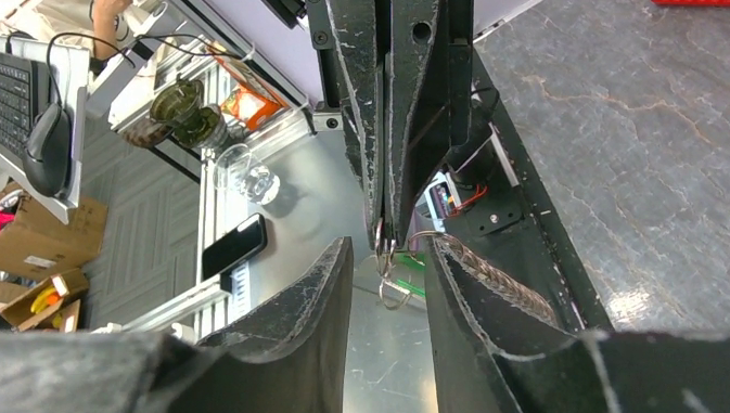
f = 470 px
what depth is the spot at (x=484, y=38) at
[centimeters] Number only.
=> 74.6
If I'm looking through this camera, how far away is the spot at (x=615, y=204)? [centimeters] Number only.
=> 52.4
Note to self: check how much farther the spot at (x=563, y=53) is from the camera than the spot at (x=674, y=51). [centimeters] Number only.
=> 8.9
